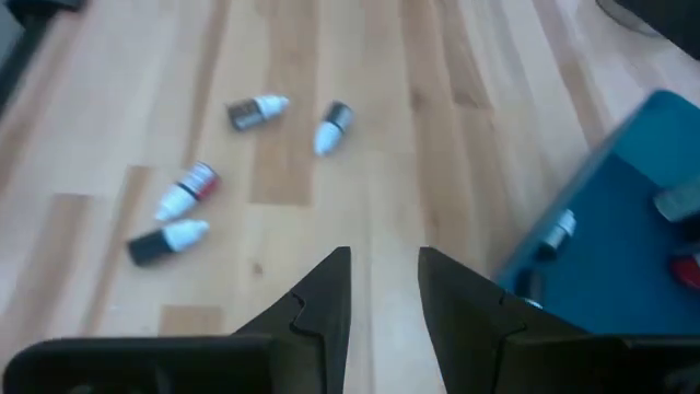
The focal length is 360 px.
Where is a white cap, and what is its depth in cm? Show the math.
Pixel: (329, 135)
Opposite edges: (318, 154), (333, 125)
Size in the image = √((333 - 318)² + (154 - 125)²) = 33 px
True size ≈ 2.6 cm
Depth = focal length · true size / size in the image = 360 · 2.6 / 33 = 28.4 cm
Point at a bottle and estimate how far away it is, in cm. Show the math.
Pixel: (190, 190)
Opposite edges: (158, 219), (212, 170)
Size in the image = √((212 - 158)² + (219 - 170)²) = 73 px
True size ≈ 4.8 cm
Depth = focal length · true size / size in the image = 360 · 4.8 / 73 = 23.7 cm
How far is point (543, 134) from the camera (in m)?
0.34
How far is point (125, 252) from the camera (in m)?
0.23
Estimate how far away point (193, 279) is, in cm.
23.0
